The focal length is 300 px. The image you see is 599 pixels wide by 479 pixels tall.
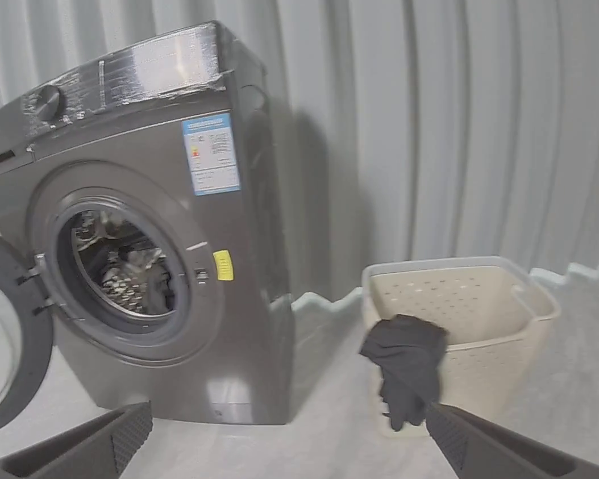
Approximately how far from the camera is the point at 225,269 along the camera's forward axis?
0.47 metres

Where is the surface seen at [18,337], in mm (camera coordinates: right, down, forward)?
(-585, 198, 438)

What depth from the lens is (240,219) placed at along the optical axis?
439mm

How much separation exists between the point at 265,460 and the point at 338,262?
683mm

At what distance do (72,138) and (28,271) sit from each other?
309 millimetres

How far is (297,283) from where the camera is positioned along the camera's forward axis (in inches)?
43.78

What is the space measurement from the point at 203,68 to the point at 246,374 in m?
0.56

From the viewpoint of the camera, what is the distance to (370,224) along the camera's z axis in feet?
3.49

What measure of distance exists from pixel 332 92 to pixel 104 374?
39.83 inches

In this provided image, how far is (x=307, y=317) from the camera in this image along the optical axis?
1082 millimetres

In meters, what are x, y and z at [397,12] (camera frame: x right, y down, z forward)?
(0.293, -0.670, 0.728)

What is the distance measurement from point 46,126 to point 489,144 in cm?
120.0

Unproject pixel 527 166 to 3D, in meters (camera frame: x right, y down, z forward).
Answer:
(0.847, -0.280, 0.934)

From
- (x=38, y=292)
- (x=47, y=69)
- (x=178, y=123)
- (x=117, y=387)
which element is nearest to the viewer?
(x=178, y=123)

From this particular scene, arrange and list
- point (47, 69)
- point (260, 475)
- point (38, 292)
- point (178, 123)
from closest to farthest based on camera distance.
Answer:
1. point (178, 123)
2. point (38, 292)
3. point (260, 475)
4. point (47, 69)

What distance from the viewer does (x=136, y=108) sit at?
0.37m

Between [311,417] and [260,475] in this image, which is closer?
[260,475]

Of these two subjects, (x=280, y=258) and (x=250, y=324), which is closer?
(x=250, y=324)

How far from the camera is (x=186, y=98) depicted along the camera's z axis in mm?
365

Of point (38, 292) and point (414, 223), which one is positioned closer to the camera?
point (38, 292)

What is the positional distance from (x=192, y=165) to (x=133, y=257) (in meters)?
0.58

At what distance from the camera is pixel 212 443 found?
62.6 centimetres

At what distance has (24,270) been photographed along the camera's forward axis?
1.485 feet
